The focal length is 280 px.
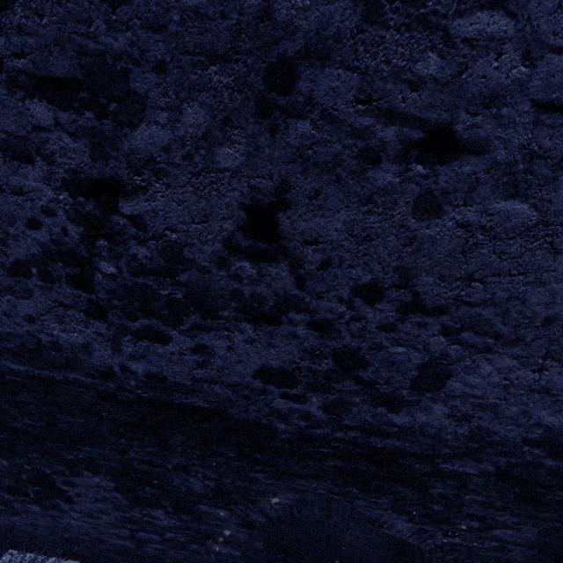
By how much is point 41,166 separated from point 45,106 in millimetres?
324

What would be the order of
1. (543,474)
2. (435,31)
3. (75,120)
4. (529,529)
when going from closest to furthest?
(435,31)
(75,120)
(543,474)
(529,529)

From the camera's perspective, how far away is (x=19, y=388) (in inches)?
86.4

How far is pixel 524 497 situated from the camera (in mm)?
2074

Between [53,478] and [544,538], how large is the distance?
410 cm

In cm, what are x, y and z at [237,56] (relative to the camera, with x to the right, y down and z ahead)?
(-21, -108, 135)

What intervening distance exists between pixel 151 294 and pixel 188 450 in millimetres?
1335

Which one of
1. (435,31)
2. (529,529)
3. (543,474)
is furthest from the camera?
(529,529)

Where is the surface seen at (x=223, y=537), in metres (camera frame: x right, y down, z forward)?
(-0.52, 2.32, 2.56)

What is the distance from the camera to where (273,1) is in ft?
4.17

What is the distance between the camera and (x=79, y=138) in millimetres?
1558

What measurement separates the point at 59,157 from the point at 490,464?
3430 mm

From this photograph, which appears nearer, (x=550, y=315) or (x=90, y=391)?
(x=550, y=315)

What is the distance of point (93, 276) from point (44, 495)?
2365mm

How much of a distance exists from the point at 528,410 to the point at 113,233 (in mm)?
2848

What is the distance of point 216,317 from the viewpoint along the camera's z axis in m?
1.80

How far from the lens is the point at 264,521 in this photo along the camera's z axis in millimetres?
2434

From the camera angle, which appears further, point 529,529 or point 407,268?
point 529,529

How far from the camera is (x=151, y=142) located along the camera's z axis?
1518mm

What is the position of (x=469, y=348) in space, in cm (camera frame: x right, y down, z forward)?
(115, 41, 172)

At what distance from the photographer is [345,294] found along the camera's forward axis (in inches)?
65.8

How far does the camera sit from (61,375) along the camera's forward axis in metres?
2.10

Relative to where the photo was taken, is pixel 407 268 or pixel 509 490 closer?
pixel 407 268
